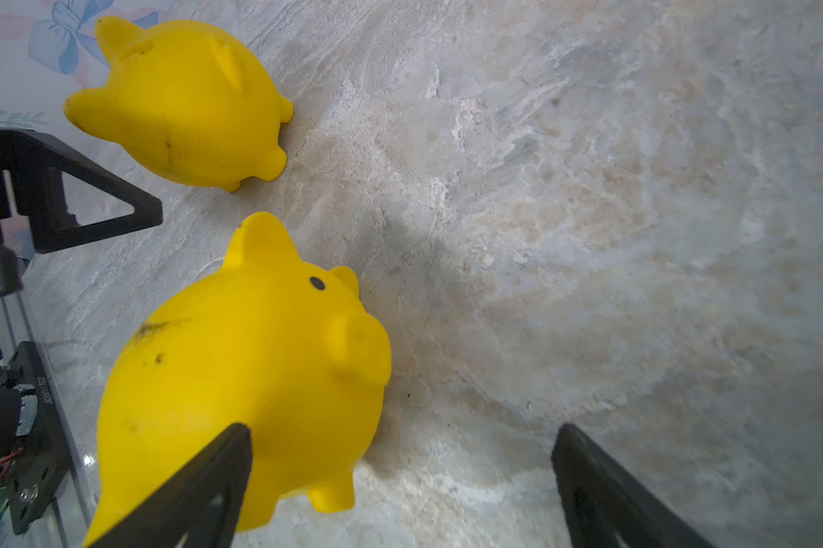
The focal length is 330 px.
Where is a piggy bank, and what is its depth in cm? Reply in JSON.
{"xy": [265, 350], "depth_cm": 10.7}
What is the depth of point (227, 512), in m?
0.08
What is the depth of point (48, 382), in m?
0.34
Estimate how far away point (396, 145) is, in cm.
22.3
